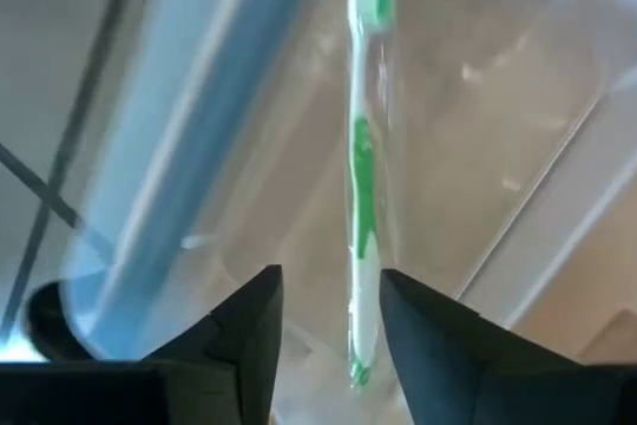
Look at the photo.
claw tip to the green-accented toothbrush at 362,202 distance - 7.8 centimetres
